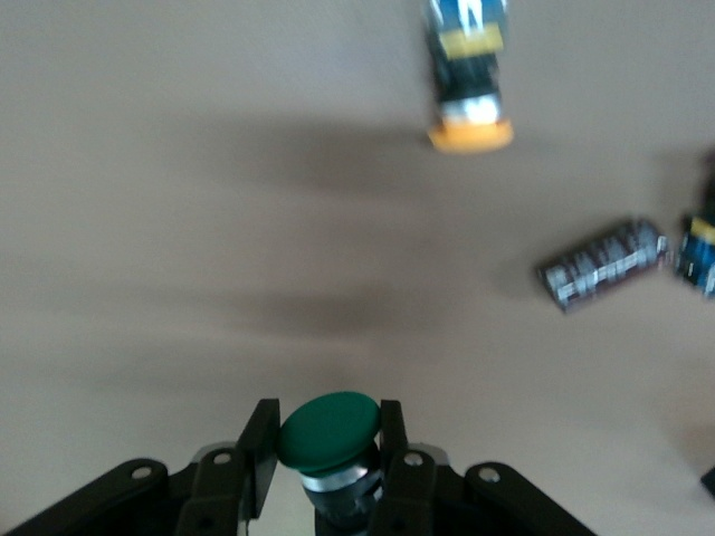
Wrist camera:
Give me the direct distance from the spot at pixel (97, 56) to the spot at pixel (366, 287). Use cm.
about 18.2 centimetres
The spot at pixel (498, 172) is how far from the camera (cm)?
about 23.2 centimetres
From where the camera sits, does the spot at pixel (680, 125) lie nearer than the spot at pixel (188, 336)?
yes
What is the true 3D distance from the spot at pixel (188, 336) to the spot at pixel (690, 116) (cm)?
about 31.0 centimetres
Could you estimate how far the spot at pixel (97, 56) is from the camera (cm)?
about 20.7 centimetres
